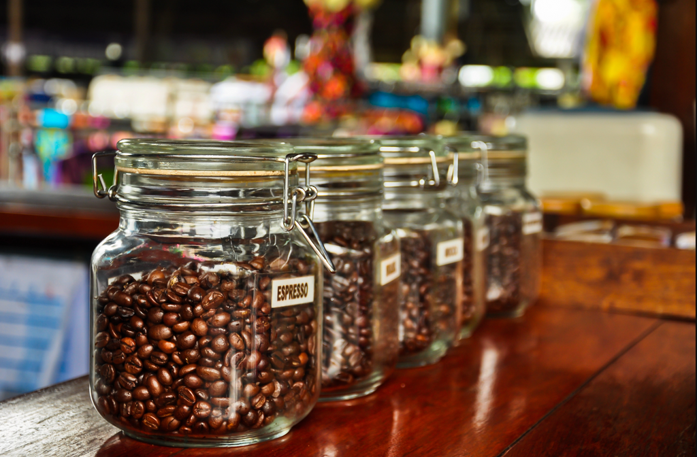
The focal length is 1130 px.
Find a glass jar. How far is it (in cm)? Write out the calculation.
Pixel: (205, 296)
Opposite edges: (203, 445), (207, 141)
Size in pixels = √((207 - 203)² + (445 - 141)²) = 304 px
True size ≈ 15.0 cm
Depth = focal length × true size / size in pixels = 1130 × 15.0 / 304 = 55.8 cm
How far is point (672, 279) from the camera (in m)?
0.897
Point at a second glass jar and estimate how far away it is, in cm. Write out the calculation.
Pixel: (354, 266)
Opposite edges: (346, 141), (362, 394)
Size in pixels = √((362 - 346)² + (394 - 141)²) = 254 px
True size ≈ 14.2 cm
Depth = focal length × true size / size in pixels = 1130 × 14.2 / 254 = 63.2 cm
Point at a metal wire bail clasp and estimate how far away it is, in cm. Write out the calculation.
Pixel: (307, 216)
Opposite edges: (288, 154), (330, 272)
Size in pixels = √((330 - 288)² + (272 - 154)²) = 125 px
True size ≈ 6.4 cm
Depth = focal length × true size / size in pixels = 1130 × 6.4 / 125 = 57.9 cm
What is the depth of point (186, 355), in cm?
54.5
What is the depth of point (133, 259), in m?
0.564
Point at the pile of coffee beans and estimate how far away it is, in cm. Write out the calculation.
Pixel: (204, 349)
Opposite edges: (93, 360), (315, 341)
Size in pixels = √((315 - 93)² + (360 - 341)²) = 223 px
True size ≈ 10.9 cm
Depth = focal length × true size / size in pixels = 1130 × 10.9 / 223 = 55.2 cm
